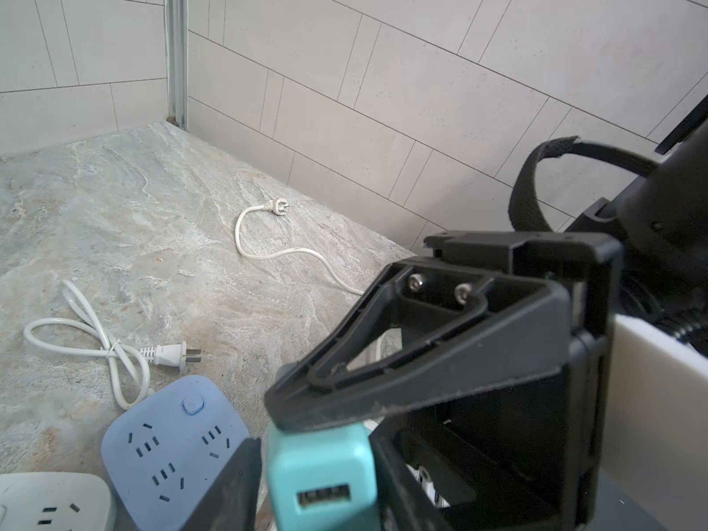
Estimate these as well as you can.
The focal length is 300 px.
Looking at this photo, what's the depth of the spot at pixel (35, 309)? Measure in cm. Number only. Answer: 27.3
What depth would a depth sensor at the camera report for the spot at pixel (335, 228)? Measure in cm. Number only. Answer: 60.2
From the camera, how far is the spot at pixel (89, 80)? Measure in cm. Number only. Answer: 50.4
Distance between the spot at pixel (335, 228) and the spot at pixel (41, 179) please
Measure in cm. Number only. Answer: 48.0
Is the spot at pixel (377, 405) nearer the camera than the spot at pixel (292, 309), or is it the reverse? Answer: spot at pixel (377, 405)
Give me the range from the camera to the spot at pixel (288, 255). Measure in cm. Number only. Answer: 49.0
